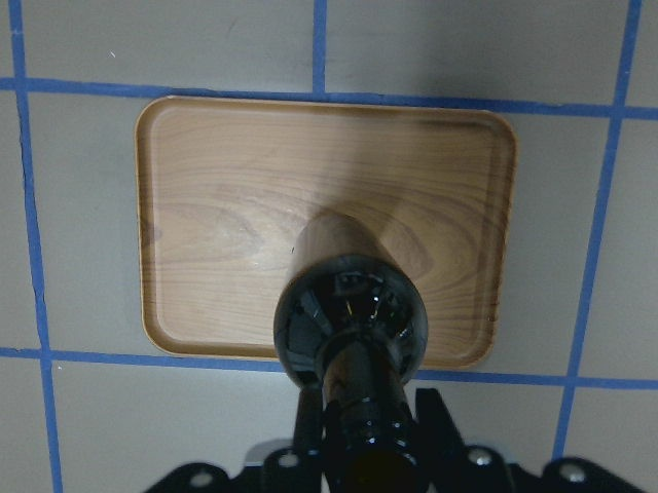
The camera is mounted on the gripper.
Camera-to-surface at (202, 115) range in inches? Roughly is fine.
15
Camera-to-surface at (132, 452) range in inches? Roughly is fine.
18
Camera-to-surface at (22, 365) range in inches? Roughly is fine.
17
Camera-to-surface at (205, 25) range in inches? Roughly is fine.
15
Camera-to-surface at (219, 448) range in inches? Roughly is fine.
18
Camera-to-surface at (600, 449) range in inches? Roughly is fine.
18
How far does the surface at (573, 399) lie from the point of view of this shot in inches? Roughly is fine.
17
